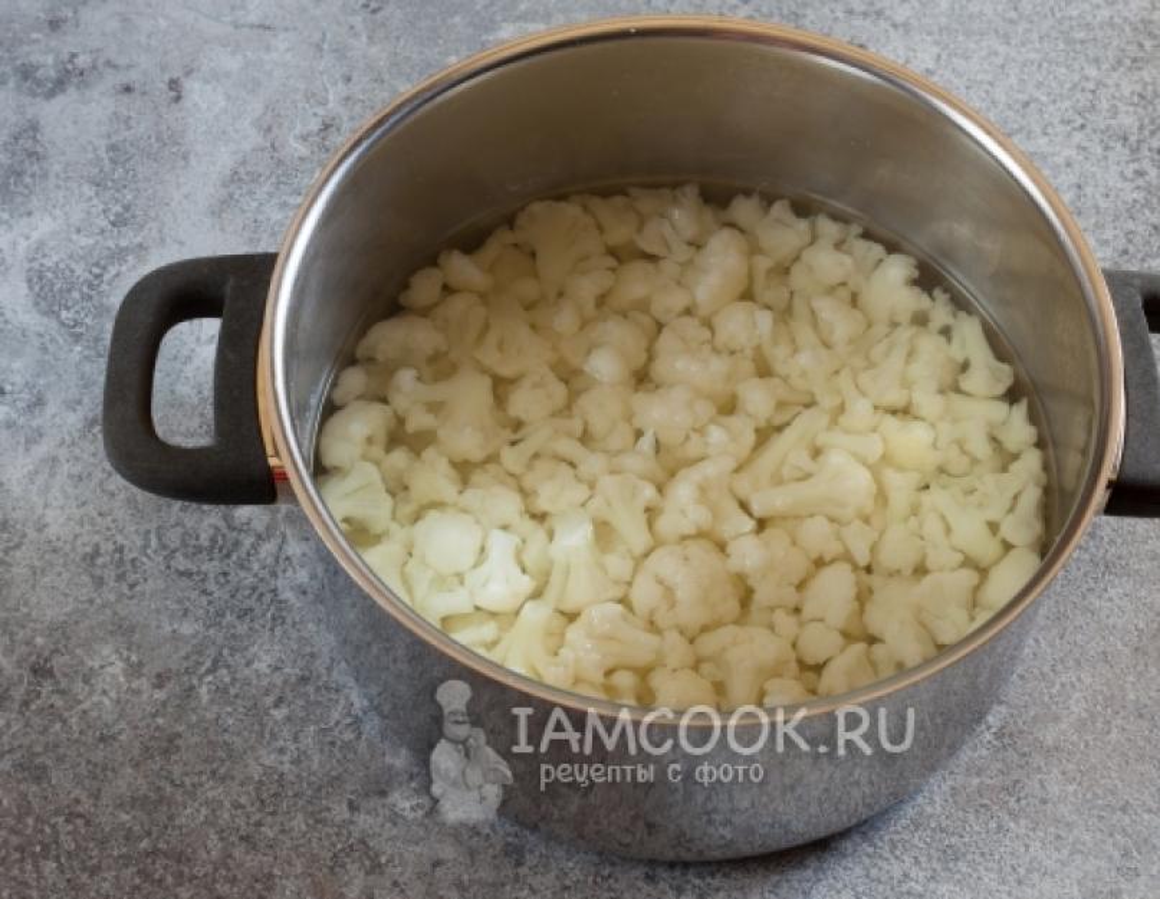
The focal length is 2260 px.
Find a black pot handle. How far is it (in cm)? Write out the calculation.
Position in the image: (230, 380)
Endpoints: (184, 498), (199, 259)
Apparent size = sqrt((199 - 184)**2 + (498 - 259)**2) = 239 px
Actual size ~ 6.8 cm
Depth = focal length * actual size / apparent size = 2260 * 6.8 / 239 = 64.3 cm
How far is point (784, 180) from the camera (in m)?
0.776
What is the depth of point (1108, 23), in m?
0.862
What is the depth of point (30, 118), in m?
0.832
